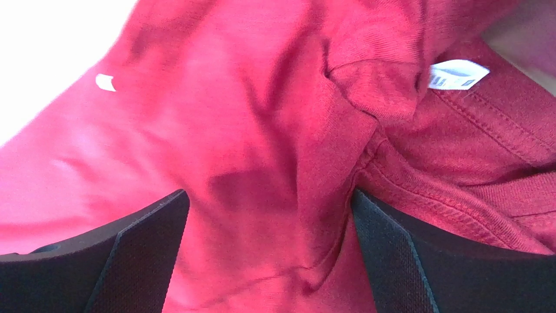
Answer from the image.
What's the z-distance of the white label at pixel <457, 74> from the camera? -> 12.0 centimetres
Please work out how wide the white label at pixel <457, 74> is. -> 1.3 centimetres
